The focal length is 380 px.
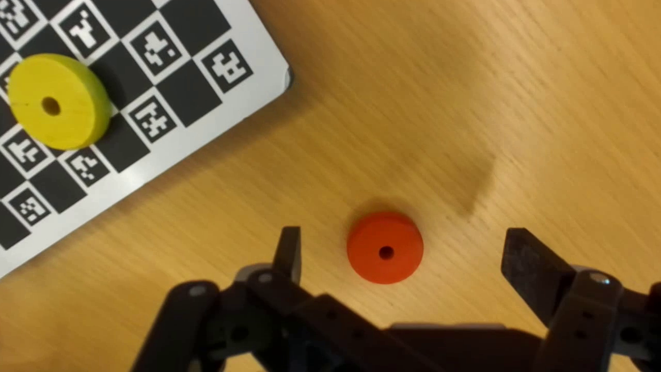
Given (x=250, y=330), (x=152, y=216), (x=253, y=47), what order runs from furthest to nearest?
(x=152, y=216) → (x=253, y=47) → (x=250, y=330)

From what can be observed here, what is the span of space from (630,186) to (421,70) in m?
0.114

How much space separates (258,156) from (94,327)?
0.463 ft

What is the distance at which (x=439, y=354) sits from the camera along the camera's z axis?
0.087 metres

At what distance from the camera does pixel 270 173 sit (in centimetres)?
18.1

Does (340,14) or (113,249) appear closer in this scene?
(340,14)

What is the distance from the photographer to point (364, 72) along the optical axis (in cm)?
16.4

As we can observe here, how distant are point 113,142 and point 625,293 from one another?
196 millimetres

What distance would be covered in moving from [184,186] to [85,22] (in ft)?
0.253

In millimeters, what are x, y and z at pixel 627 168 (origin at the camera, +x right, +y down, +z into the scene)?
(136, -9, 175)

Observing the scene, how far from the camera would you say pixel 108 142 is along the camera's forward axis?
0.162 m

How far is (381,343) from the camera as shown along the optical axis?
8.1cm

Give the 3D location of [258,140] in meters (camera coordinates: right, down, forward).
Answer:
(-0.034, -0.022, 0.175)

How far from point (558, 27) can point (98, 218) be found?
228mm

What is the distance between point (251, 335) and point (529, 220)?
0.142 meters

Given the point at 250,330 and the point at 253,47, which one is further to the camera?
the point at 253,47

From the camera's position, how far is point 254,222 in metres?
0.190

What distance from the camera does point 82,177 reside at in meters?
0.170

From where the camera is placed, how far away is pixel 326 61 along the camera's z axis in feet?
0.535

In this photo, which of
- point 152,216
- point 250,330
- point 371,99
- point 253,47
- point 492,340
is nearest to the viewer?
point 492,340

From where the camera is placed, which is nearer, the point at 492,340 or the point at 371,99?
the point at 492,340

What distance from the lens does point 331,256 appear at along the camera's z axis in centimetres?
19.5

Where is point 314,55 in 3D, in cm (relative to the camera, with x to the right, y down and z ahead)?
(-0.7, -5.7, 16.2)
